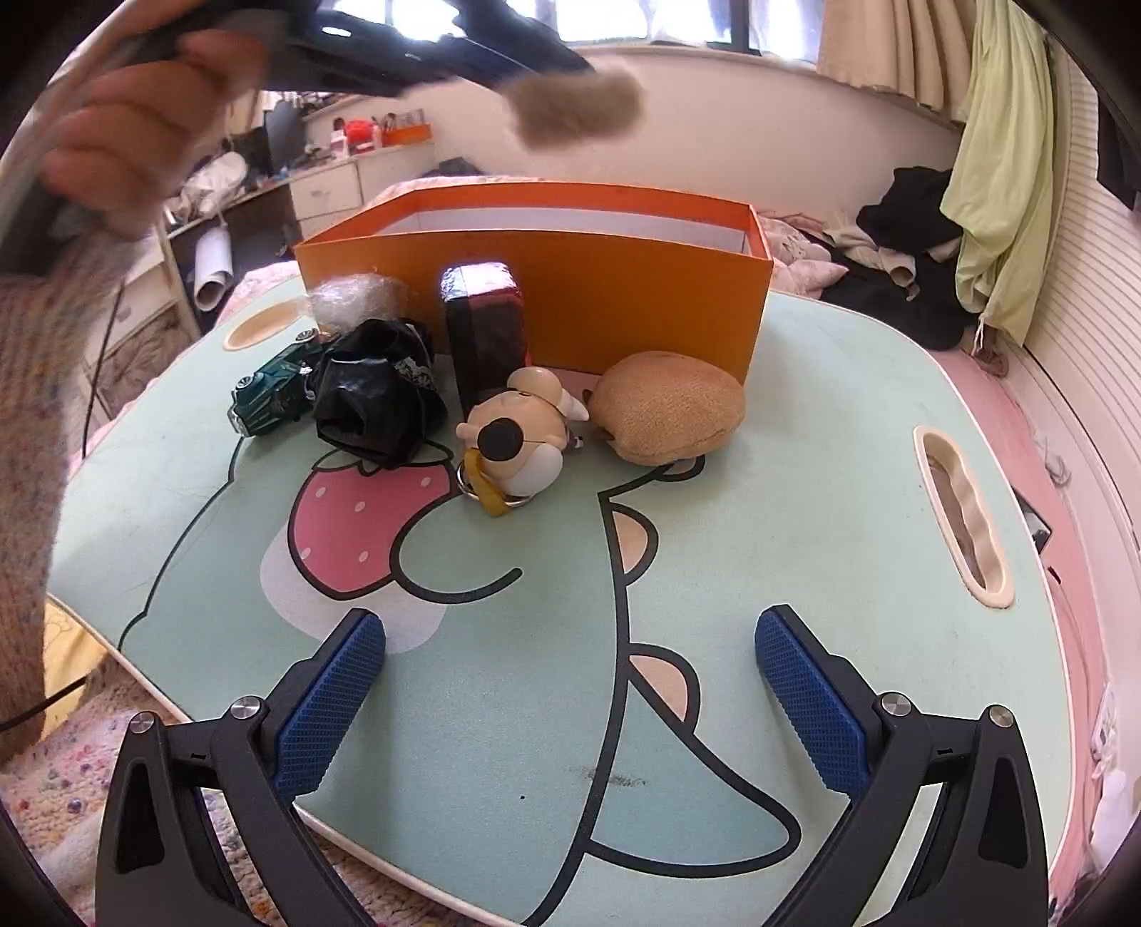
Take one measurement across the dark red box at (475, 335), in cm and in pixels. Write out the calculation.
Actual span ~ 2.6 cm
Edges: (448, 341), (524, 326)
Span in pixels = sqrt((524 - 448)**2 + (341 - 326)**2) = 77 px
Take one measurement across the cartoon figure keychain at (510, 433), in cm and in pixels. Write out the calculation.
Actual span ~ 3.3 cm
Edges: (482, 403), (553, 480)
Span in pixels = sqrt((553 - 482)**2 + (480 - 403)**2) = 105 px
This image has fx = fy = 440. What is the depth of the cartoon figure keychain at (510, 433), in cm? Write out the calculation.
Depth = focal length * actual span / span in pixels = 440 * 3.3 / 105 = 13.8 cm
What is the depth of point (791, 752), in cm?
8.7
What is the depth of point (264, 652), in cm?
10.6
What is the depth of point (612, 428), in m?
0.142
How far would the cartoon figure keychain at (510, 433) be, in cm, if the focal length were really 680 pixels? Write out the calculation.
Depth = focal length * actual span / span in pixels = 680 * 3.3 / 105 = 21.4 cm
